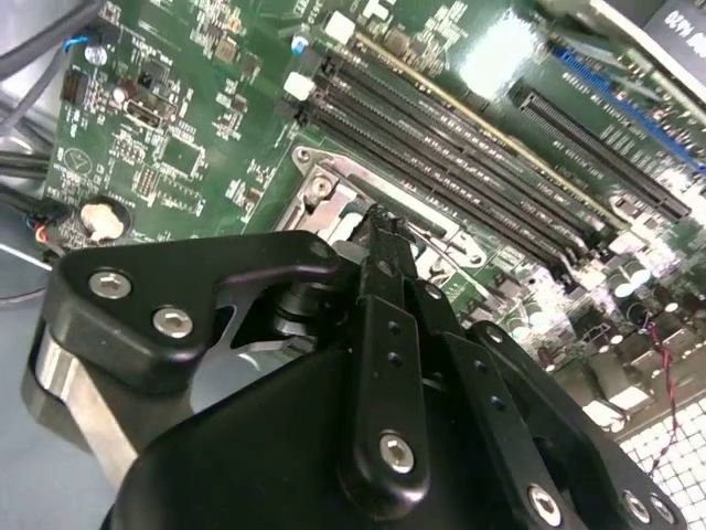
camera depth of the spot at 484,436 (inches) = 2.9
extra camera distance the spot at 342,147 compared to the spot at 73,268 (inches) = 4.4
3D distance between the spot at 484,436 and the spot at 147,385 (inches) = 2.2
the spot at 635,56 z distance from camera (inches) = 3.7
line length the spot at 248,77 to the spot at 178,182 (inches) = 2.3
range to the spot at 248,77 (inches) = 6.6
distance to the spot at 178,182 minus distance to the spot at 147,385 (inches) = 5.1
3D dist the spot at 73,268 to the spot at 635,56 (inches) = 4.6
